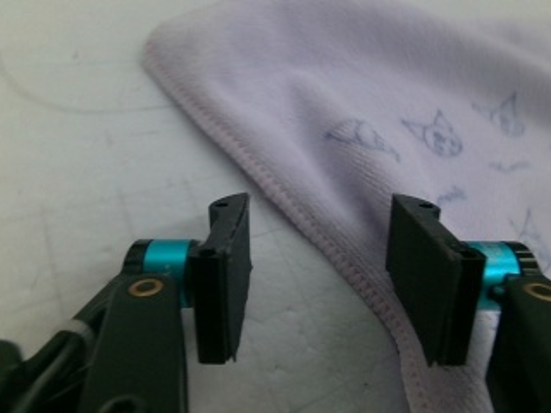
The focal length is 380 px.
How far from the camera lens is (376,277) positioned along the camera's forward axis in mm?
96

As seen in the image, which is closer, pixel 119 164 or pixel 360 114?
pixel 119 164

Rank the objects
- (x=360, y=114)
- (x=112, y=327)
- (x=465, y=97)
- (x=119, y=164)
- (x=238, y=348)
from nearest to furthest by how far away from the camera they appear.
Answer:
(x=112, y=327)
(x=238, y=348)
(x=119, y=164)
(x=360, y=114)
(x=465, y=97)

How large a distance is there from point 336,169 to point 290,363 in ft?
0.190

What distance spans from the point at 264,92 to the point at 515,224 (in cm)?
10.1

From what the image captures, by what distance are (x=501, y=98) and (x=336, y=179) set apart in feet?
0.379

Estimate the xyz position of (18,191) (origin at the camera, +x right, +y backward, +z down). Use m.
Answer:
(-0.070, -0.102, -0.004)

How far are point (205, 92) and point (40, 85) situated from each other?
5.4 centimetres

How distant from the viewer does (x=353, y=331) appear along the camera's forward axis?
0.108 metres

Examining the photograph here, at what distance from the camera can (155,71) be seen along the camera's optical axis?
0.133 metres

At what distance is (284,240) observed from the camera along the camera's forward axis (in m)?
0.110

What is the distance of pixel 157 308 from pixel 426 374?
6.3 cm

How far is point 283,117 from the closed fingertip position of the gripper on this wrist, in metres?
0.041

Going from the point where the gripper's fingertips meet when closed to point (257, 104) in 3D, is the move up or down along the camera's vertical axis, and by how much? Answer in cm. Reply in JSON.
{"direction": "up", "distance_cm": 4.2}

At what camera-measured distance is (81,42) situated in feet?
0.451

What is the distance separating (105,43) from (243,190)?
85mm

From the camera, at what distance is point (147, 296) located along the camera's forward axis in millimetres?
66

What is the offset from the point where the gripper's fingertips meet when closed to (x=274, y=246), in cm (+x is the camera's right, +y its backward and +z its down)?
(-1.3, -0.2, 0.5)

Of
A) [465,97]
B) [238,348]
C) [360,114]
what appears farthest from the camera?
[465,97]

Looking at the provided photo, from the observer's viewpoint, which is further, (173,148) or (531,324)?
(173,148)

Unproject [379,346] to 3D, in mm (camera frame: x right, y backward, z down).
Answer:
(30, -106, 40)

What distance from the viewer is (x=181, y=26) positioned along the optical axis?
0.136 meters

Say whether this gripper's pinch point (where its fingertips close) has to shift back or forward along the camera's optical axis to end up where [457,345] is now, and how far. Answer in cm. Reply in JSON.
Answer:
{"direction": "back", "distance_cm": 4.2}

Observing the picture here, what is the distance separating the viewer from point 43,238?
0.320ft

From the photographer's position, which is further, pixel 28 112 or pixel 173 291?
pixel 28 112

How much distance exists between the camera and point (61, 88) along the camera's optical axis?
12.4cm

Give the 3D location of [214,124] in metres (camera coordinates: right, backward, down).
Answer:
(-0.019, -0.115, -0.025)
